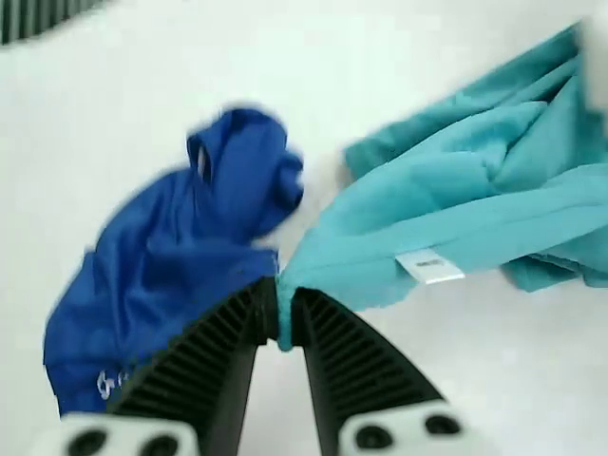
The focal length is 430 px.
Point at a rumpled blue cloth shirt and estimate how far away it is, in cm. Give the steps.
Position in the image: (171, 256)
Edge pixels: (54, 392), (286, 147)
Size in pixels = √((286 - 54)² + (392 - 147)²) = 337 px
Actual size ≈ 26.1 cm
Depth = focal length · actual size / size in pixels = 430 · 26.1 / 337 = 33.3 cm
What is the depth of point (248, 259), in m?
0.305
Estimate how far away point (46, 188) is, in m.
0.435
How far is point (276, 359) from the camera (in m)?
0.314
